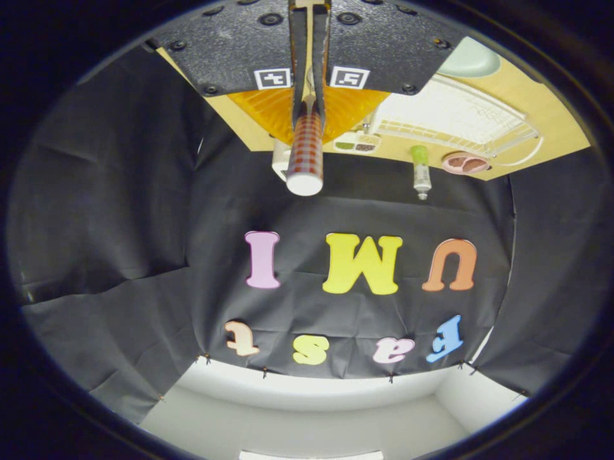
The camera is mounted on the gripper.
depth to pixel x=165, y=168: 69 cm.
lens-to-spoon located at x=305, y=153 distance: 8 cm.
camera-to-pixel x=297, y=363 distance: 95 cm.
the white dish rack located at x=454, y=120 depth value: 34 cm.
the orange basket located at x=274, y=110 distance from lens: 8 cm.
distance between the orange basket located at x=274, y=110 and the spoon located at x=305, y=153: 3 cm.
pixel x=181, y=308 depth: 87 cm.
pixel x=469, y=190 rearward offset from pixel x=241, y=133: 15 cm.
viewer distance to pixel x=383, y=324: 88 cm.
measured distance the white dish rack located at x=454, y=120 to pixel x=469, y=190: 62 cm.
